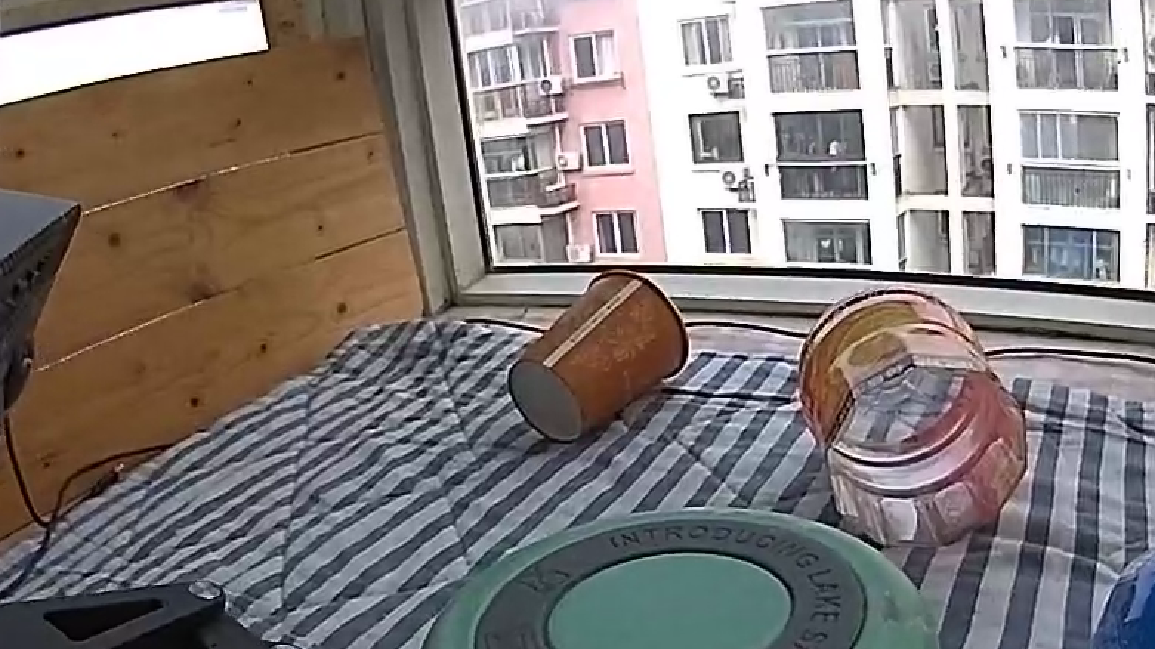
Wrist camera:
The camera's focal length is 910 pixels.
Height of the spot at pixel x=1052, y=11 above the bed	213 millimetres
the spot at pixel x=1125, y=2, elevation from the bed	221 millimetres
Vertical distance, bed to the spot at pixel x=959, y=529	0 millimetres
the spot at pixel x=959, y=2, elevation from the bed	220 millimetres
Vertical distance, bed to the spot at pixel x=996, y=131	123 millimetres
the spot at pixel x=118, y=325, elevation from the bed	84 millimetres
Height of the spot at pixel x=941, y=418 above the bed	52 millimetres
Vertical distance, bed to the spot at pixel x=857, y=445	44 millimetres
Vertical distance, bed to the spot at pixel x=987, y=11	213 millimetres
